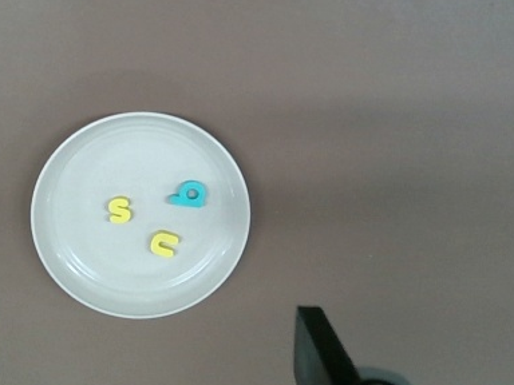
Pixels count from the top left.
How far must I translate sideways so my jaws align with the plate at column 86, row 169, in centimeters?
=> 7.3 centimeters to the left, roughly.
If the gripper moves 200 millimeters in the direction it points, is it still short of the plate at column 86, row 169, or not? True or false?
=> true
